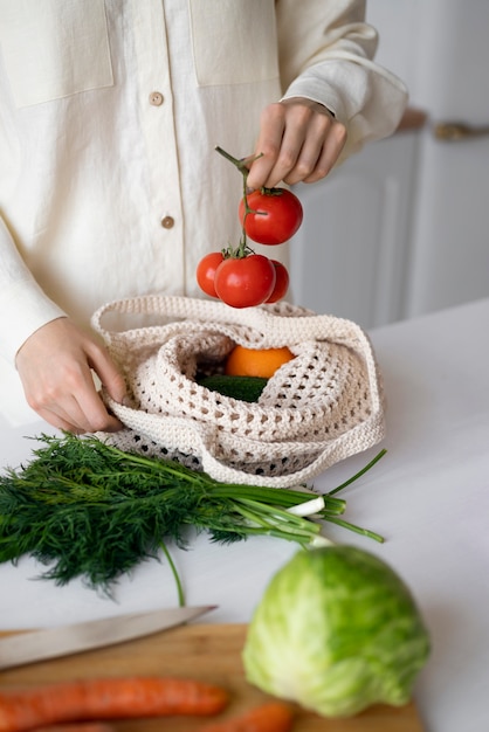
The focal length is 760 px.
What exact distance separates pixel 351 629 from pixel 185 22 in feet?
2.59

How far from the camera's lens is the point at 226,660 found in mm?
643

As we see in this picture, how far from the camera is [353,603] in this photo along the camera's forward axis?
563mm

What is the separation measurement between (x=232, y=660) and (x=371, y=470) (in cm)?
36

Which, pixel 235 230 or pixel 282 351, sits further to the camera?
pixel 235 230

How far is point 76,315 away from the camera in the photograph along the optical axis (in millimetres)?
1101

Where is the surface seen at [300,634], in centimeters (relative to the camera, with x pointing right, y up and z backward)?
(4, -20, -56)

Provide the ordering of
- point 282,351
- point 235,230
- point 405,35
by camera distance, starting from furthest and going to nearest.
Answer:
point 405,35 > point 235,230 > point 282,351

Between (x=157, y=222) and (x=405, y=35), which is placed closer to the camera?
(x=157, y=222)

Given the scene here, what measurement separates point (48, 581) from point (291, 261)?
1.85m

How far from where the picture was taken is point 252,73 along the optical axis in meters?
1.08

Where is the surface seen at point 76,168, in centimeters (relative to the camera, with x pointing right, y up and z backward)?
(-22, 26, -101)

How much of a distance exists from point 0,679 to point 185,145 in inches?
28.2

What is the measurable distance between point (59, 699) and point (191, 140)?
74 cm

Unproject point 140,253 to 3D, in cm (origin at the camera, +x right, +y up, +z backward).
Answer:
(-15, 16, -108)

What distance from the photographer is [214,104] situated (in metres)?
1.05

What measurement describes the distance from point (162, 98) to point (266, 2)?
0.21 metres

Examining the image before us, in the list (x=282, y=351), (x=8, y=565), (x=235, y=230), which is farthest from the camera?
(x=235, y=230)

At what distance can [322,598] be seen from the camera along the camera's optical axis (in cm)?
56

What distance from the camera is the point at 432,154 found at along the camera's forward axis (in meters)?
2.54

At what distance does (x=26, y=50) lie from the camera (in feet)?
3.07

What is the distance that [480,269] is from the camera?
9.23 feet

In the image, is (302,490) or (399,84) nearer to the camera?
(302,490)
